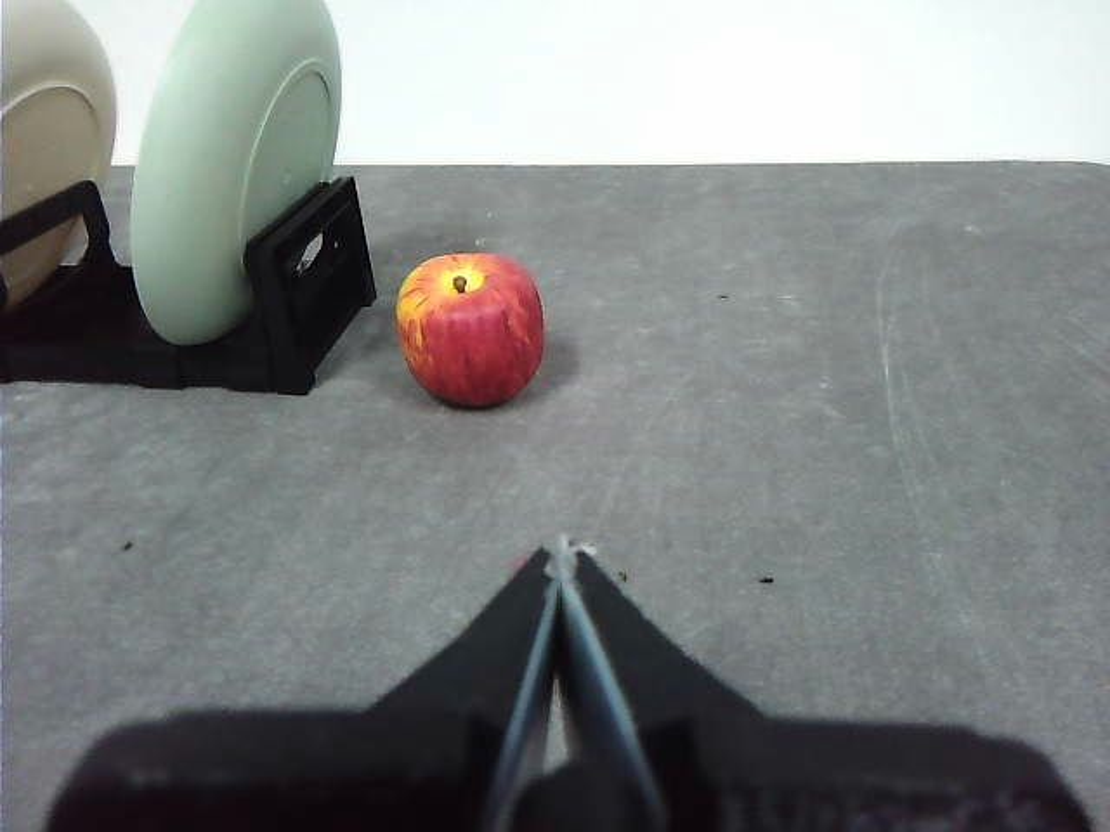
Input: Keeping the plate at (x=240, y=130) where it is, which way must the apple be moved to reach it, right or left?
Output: Left
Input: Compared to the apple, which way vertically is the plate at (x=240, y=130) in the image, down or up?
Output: Up
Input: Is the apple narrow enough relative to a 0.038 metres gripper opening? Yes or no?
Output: No
